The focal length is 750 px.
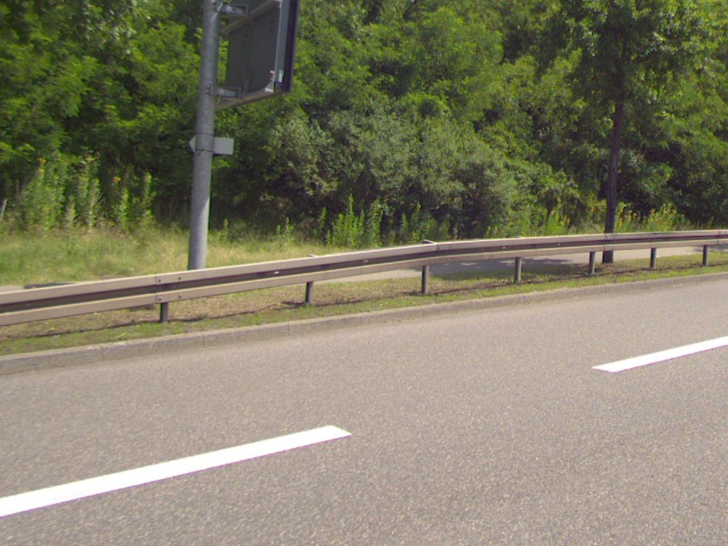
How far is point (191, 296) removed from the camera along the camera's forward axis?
8.85m

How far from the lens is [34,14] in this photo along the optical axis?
955 cm

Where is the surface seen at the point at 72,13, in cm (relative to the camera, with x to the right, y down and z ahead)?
(-294, -254, 783)

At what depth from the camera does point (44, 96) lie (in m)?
16.2

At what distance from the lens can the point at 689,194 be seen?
25.5m

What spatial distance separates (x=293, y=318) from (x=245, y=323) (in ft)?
2.07

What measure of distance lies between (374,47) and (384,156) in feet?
9.37

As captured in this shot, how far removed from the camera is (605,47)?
42.1 ft

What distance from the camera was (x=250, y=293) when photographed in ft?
34.2

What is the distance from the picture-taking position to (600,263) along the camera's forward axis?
1417 centimetres

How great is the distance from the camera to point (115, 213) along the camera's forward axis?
17.2 metres

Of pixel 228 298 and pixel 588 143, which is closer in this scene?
pixel 228 298

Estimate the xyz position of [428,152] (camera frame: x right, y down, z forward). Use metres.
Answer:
(1.58, -2.78, 17.83)

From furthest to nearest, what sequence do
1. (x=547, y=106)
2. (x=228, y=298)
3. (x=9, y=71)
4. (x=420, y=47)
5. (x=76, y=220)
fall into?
(x=547, y=106), (x=420, y=47), (x=76, y=220), (x=9, y=71), (x=228, y=298)

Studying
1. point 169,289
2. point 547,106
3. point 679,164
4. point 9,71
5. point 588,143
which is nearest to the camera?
point 169,289

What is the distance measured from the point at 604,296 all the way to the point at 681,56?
16.4 feet

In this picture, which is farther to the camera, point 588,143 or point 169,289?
point 588,143

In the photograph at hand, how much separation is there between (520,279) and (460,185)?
18.2 feet

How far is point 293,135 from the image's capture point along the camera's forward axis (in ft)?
56.6

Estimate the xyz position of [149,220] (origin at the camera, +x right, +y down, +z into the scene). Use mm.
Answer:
(-4603, -1133, 16955)

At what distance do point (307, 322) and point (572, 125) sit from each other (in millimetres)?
20624

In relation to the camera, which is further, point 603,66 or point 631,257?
point 631,257

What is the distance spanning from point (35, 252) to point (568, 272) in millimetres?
8967
